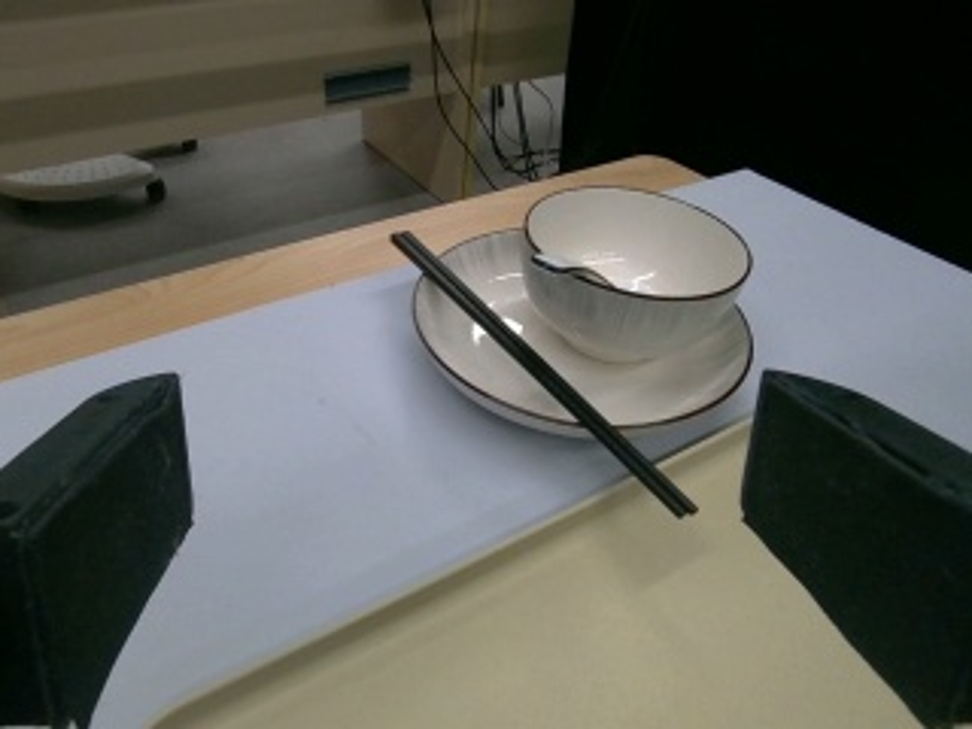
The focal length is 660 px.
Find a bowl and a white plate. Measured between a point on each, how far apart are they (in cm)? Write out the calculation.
Bowl: pixel (636, 265), depth ≈ 38.0 cm
White plate: pixel (651, 393), depth ≈ 34.0 cm
Gap across the image ≈ 7.2 cm
Depth gap = 38.0 - 34.0 = 4.0 cm
Total distance = √(gap across the image² + depth gap²) = √(7.2² + 4.0²) = 8.2 cm
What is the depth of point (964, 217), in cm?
83.1
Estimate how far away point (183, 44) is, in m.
1.237
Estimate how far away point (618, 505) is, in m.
0.288
